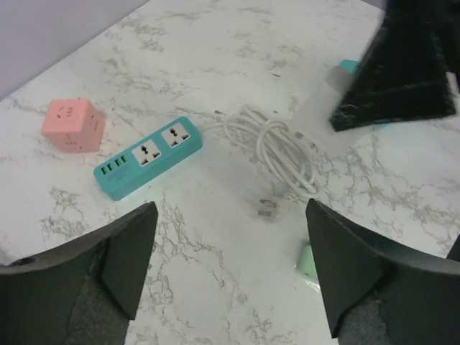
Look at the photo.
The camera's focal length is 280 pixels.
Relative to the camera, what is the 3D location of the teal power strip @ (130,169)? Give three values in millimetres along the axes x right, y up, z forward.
(-146, 6, 396)
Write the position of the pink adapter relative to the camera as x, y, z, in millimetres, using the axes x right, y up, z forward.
(-226, 68, 396)
